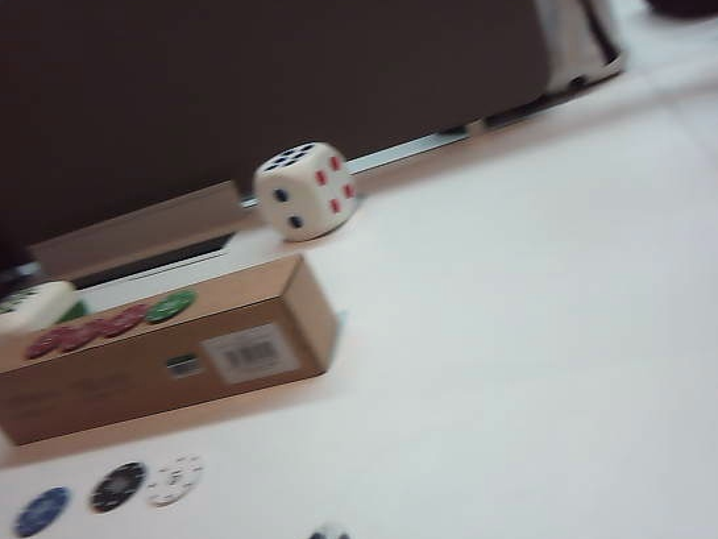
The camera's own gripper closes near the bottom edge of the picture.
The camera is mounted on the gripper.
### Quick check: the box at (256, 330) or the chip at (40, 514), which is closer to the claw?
The box.

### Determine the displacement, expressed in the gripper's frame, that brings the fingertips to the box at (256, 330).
Left: 0.084 m, down: 0.146 m and forward: 0.271 m.

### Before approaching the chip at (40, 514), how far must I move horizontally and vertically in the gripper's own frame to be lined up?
Left: 0.228 m and down: 0.251 m.

